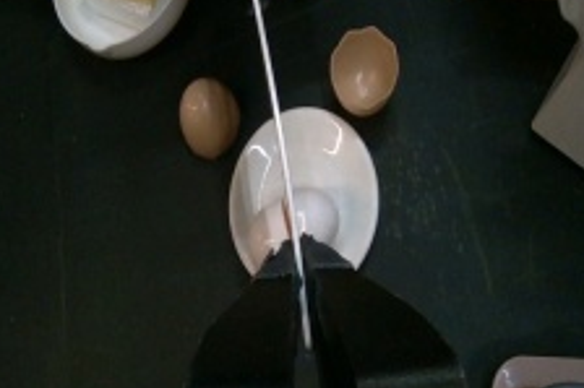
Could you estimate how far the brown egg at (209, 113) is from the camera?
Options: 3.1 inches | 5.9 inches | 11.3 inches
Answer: 11.3 inches
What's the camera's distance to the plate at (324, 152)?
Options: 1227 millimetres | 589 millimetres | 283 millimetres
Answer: 283 millimetres
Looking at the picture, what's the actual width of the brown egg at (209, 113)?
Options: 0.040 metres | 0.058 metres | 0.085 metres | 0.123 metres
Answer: 0.040 metres
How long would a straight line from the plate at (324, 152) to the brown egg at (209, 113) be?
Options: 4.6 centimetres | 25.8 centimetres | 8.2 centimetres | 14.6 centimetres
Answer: 8.2 centimetres
